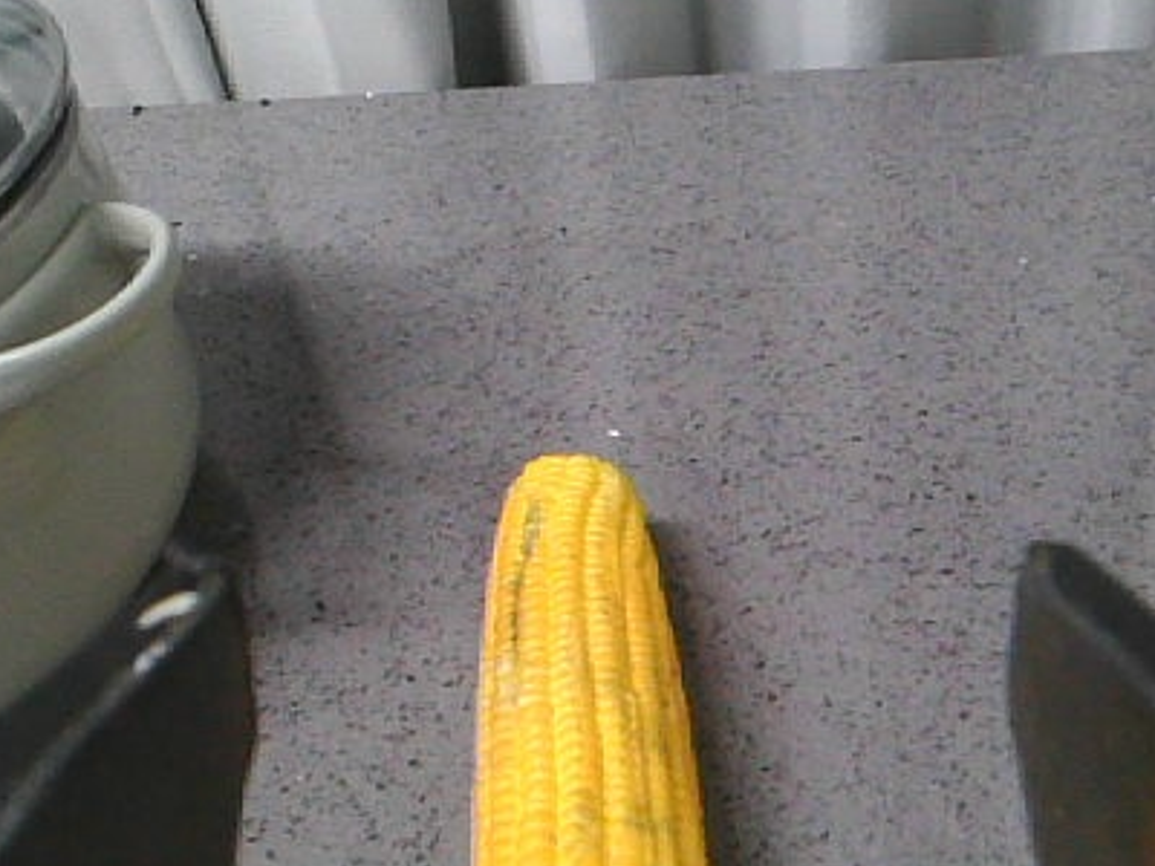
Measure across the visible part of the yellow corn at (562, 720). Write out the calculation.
Physical span ≈ 4.7 cm
Opposite edges: (477, 720), (688, 720)
Apparent span = 688 − 477 = 211 px
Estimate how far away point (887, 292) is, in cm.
50.3
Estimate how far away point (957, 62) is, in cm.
65.2
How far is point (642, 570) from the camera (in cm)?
35.5
